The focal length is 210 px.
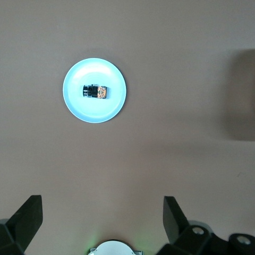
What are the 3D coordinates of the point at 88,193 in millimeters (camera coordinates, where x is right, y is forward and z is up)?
(-129, 678, -221)

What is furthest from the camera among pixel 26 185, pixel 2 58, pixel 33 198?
pixel 26 185

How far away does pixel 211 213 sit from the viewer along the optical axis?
26.75 inches

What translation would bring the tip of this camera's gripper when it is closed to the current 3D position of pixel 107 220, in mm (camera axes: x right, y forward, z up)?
(-49, 534, -255)

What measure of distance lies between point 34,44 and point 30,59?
4.3 cm

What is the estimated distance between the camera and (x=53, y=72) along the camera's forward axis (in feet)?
1.980

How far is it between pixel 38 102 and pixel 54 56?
14.8 centimetres

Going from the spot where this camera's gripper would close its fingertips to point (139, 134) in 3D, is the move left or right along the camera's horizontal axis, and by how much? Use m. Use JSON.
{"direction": "right", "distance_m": 0.054}

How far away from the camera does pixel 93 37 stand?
0.581m

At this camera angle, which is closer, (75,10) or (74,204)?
(75,10)

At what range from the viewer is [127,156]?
0.648 meters

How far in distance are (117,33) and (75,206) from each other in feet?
1.857

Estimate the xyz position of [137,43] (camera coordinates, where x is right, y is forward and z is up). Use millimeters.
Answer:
(27, 582, 237)

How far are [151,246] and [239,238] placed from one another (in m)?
0.710

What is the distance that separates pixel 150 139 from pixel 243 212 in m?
0.383

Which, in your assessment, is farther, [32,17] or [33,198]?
[32,17]

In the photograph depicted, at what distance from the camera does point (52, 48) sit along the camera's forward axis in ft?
1.936

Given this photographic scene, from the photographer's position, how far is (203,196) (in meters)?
0.668

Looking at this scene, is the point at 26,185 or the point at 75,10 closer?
the point at 75,10

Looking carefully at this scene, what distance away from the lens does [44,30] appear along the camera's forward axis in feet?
1.906

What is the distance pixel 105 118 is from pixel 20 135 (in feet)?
0.948

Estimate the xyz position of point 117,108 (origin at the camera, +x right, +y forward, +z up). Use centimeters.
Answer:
(-3.1, 60.7, 5.5)

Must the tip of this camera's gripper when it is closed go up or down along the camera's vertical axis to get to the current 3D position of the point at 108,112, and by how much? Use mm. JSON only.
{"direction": "up", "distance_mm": 108}

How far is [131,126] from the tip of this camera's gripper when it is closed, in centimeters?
47.3

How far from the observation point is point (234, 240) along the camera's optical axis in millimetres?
99

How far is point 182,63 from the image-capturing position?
58.9 cm

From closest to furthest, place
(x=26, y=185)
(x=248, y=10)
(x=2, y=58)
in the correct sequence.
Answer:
(x=248, y=10)
(x=2, y=58)
(x=26, y=185)
